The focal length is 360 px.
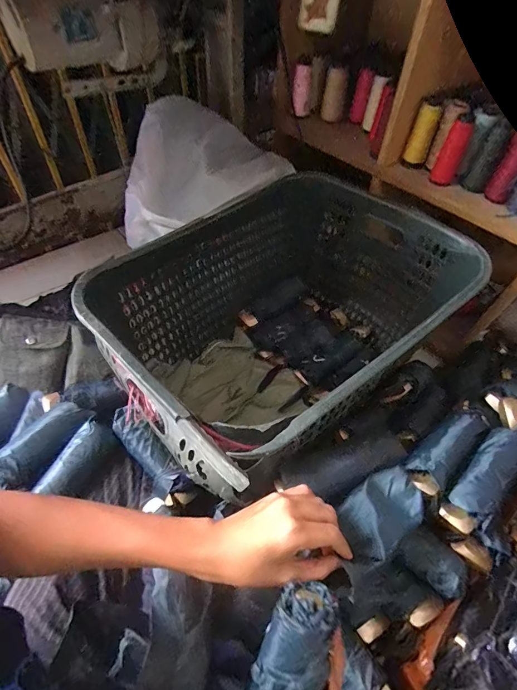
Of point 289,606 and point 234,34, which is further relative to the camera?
point 234,34

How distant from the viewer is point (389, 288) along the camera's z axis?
2.583 ft

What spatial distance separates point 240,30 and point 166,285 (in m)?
0.578

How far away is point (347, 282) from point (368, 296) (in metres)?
0.057

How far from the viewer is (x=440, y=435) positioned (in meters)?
0.481

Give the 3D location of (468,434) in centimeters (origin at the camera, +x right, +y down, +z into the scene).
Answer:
(28.1, 12.0, 48.2)

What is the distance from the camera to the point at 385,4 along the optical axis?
718mm

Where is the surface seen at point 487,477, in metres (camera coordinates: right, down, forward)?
(0.277, 0.161, 0.435)

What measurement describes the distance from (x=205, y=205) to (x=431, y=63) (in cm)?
50.1

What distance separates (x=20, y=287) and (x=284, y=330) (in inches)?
29.97

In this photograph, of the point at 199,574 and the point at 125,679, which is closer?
the point at 199,574

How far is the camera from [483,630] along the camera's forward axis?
1.242ft

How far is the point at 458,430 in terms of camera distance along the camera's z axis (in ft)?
1.595

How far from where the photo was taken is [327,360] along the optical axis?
0.744m

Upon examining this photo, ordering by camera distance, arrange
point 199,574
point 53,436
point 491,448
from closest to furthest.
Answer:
point 199,574
point 491,448
point 53,436

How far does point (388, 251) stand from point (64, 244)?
3.104ft

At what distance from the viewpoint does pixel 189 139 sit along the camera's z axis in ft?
2.535

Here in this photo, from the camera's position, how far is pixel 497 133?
60.8cm

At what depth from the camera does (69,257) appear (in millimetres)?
1053

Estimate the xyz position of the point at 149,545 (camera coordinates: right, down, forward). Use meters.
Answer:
(-0.097, 0.177, 0.318)

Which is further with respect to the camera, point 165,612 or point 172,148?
point 172,148

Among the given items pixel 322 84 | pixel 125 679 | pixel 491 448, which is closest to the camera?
pixel 125 679

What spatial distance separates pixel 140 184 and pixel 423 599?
2.732 ft
